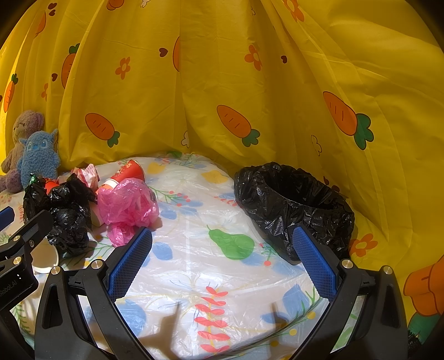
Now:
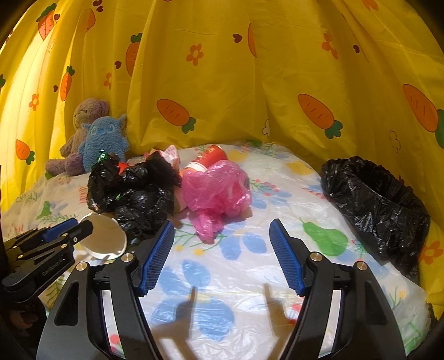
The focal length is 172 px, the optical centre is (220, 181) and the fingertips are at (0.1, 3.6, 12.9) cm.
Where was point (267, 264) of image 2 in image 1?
[173, 269]
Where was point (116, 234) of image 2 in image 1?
[49, 249]
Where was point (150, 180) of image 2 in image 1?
[72, 198]
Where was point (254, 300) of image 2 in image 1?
[161, 301]
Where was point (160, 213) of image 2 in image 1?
[79, 228]
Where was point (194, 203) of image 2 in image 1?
[107, 218]
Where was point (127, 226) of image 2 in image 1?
[53, 241]
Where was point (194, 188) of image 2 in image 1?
[106, 204]
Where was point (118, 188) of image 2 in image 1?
[46, 207]
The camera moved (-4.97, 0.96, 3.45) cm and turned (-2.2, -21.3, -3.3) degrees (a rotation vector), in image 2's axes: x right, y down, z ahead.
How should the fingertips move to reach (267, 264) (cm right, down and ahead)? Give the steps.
In image 1: (173, 269)
Lens distortion: too large to triangulate
Estimated depth ≈ 18.9 cm
Right of the camera ≈ 5.9 cm
Down from the camera ≈ 10.3 cm
Offset = (right, down, depth) − fingertips = (5.9, 10.3, 18.9) − (0.1, 3.6, 12.9) = (5.8, 6.7, 6.0) cm
Would closing now pinch that exact spot? no
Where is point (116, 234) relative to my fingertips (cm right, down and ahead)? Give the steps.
In image 1: (49, 249)
Lens distortion: too large to triangulate
Estimated depth ≈ 18.9 cm
Right of the camera ≈ -13.6 cm
Down from the camera ≈ 6.9 cm
Offset = (right, down, depth) − fingertips = (-13.6, 6.9, 18.9) − (0.1, 3.6, 12.9) = (-13.7, 3.3, 6.0) cm
Would closing now pinch that exact spot? no
